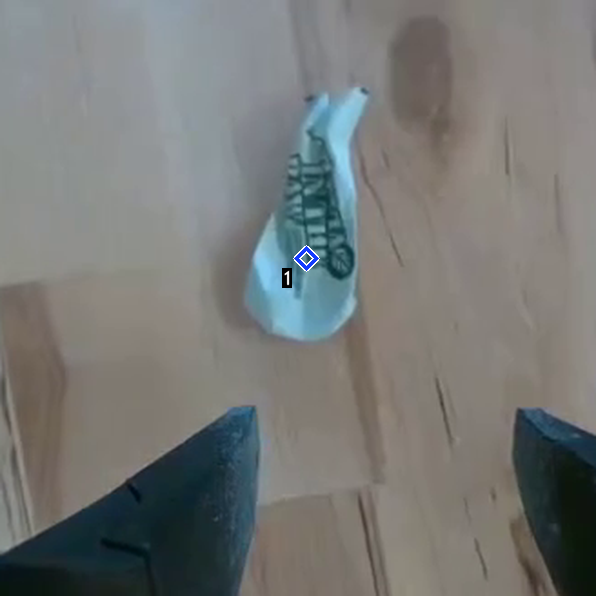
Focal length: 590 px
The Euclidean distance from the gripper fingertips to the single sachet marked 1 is 2.1 in.
